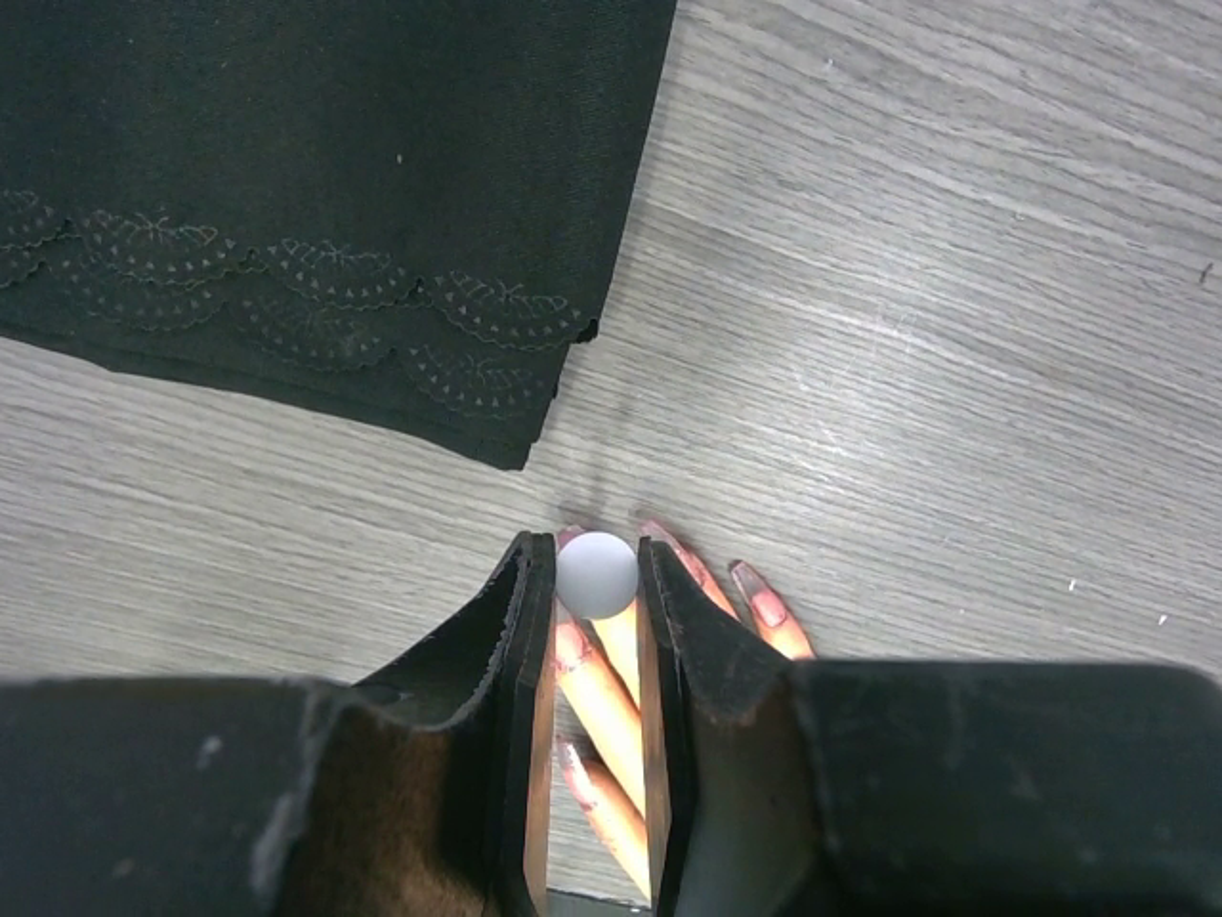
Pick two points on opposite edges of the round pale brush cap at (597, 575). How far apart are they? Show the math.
Actual span ≈ 1.8 cm
Edges: (597, 532), (597, 619)
Span in the image = 619 - 532 = 87 px
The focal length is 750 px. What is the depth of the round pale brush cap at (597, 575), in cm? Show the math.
Distance from the camera = focal length * actual span / span in the image = 750 * 1.8 / 87 = 15.5 cm
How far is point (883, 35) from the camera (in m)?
0.156
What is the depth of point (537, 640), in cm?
9.8
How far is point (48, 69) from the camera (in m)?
0.146
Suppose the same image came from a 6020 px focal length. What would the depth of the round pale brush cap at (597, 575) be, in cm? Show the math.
Distance from the camera = focal length * actual span / span in the image = 6020 * 1.8 / 87 = 124.6 cm
